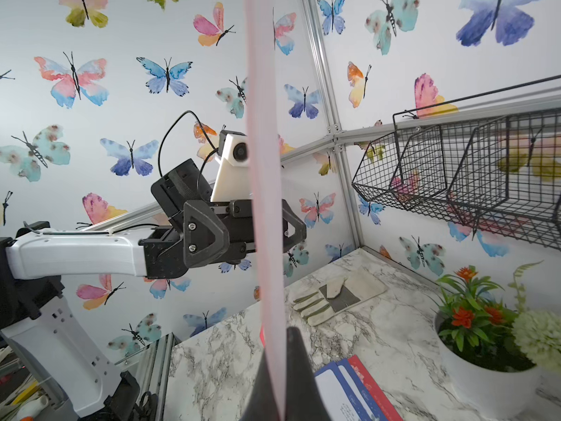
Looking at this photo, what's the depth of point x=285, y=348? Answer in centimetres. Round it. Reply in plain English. The z-distance from the camera to point x=285, y=348 is 8 cm.
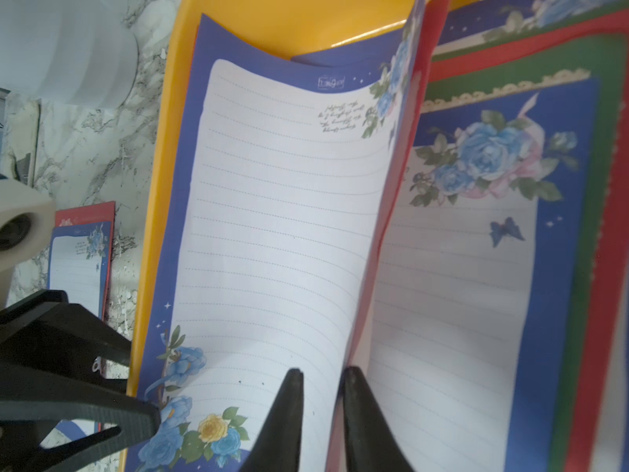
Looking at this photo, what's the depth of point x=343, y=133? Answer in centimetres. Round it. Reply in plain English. The z-distance from the camera to point x=343, y=133 is 14 cm.
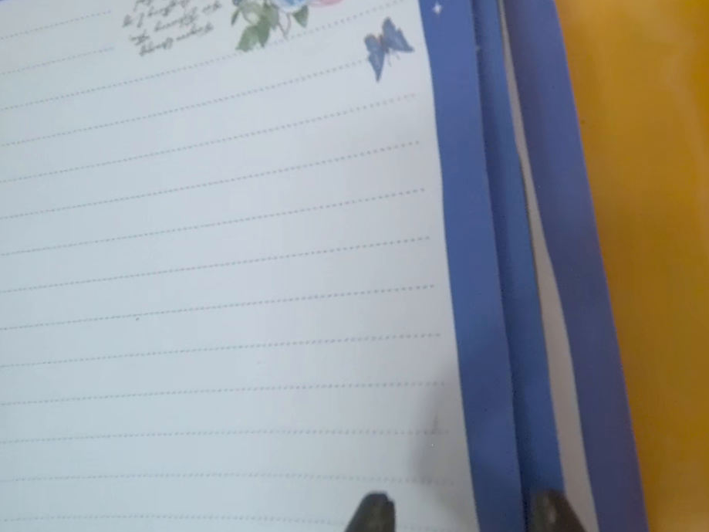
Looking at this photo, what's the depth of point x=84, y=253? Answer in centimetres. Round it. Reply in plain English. The z-distance from the camera to point x=84, y=253 is 14 cm.
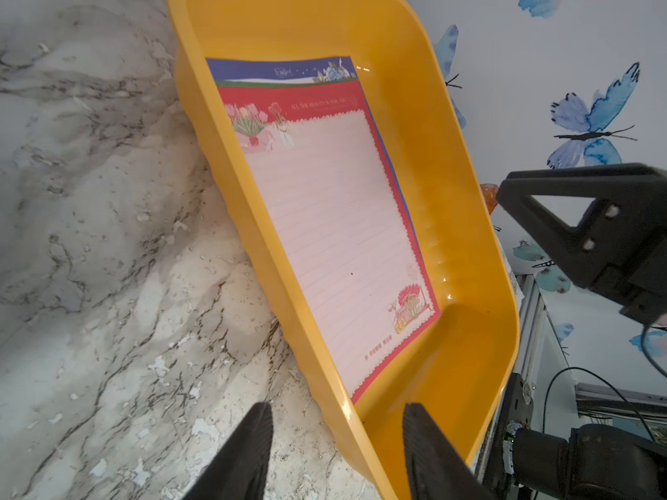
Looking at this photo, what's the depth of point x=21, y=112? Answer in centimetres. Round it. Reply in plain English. The z-distance from the camera to point x=21, y=112 is 14 cm.
